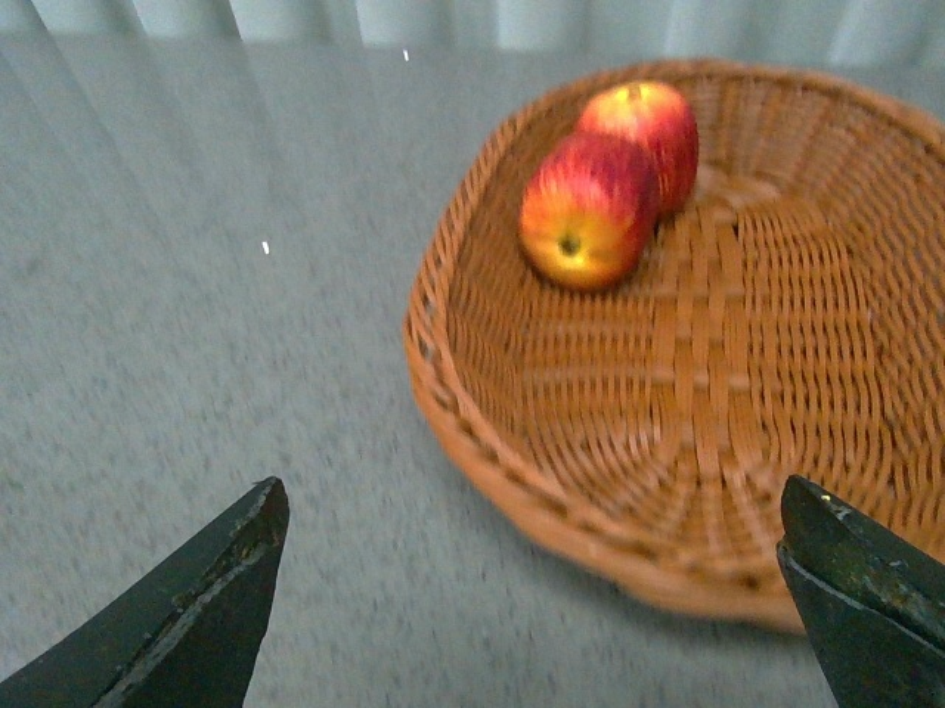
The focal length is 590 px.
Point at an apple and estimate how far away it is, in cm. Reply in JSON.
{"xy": [592, 192], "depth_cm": 25.4}
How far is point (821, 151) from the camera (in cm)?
32.4
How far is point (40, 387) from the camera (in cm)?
29.8
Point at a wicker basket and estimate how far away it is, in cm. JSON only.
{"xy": [635, 421], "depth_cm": 24.1}
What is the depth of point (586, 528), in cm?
15.2
